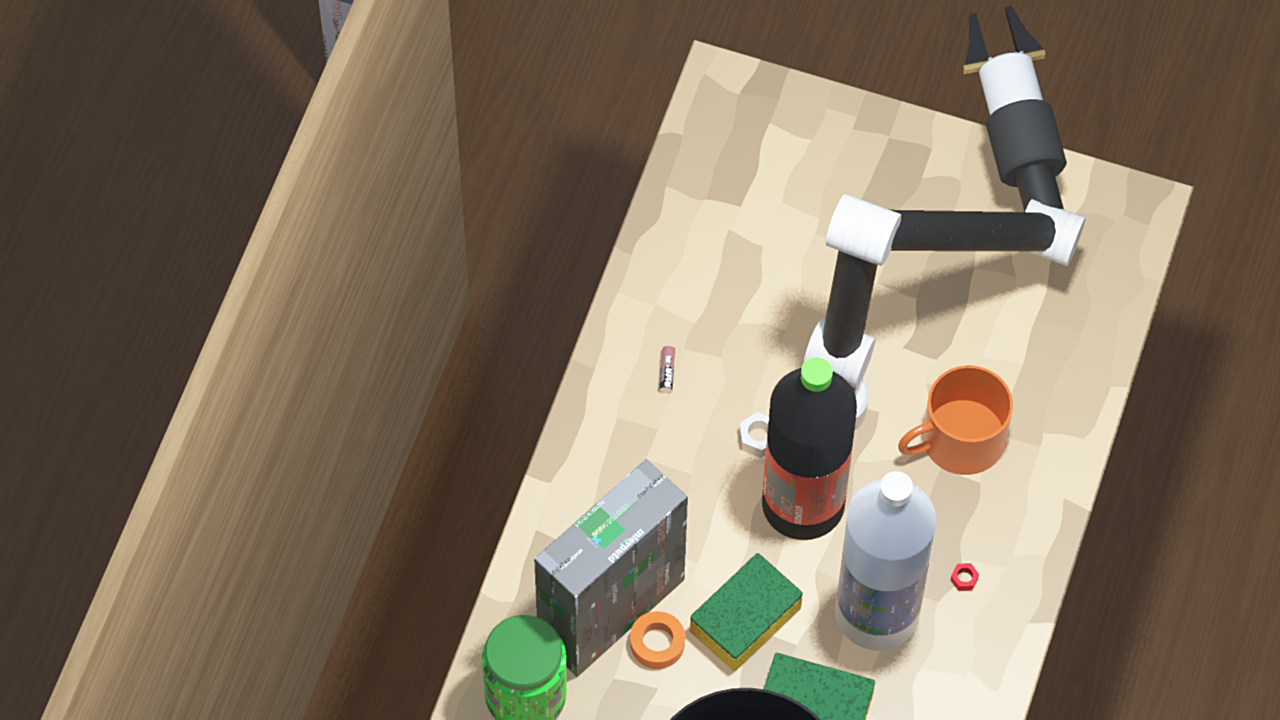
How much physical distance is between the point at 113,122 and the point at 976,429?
1616 millimetres

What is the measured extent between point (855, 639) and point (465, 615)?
3.428 ft

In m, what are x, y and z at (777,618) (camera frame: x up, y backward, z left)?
(-0.265, -4.099, -0.141)

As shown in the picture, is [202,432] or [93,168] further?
[93,168]

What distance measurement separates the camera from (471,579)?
508.6 cm

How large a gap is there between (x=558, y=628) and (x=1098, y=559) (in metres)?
1.256

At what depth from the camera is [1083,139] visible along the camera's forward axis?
5.381 metres

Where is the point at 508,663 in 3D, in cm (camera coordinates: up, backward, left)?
(-30.3, -398.5, 13.1)

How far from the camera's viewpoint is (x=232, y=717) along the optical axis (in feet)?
15.097

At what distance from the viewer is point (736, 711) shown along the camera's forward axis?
13.216 feet

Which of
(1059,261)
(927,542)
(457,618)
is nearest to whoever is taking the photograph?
(927,542)

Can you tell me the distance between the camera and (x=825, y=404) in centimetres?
394.6

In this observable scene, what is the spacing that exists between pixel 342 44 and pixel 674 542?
0.644 metres

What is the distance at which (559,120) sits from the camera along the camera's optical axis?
5.389 metres

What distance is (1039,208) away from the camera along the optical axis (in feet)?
13.769

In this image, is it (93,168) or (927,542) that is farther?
(93,168)

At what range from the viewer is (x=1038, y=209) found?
13.764 feet
